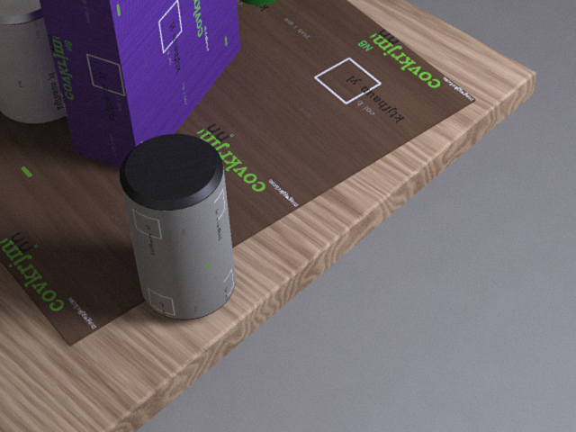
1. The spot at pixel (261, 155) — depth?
97.7 centimeters or so.
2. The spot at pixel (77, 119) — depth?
95.3 centimeters or so.
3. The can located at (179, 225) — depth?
79.8 centimeters or so.
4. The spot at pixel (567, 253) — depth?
175.2 centimeters or so.
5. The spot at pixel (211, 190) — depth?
79.4 centimeters or so.
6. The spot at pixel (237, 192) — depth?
95.3 centimeters or so.
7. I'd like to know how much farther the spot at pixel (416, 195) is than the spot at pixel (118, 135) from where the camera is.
The spot at pixel (416, 195) is 88.9 centimeters farther back.
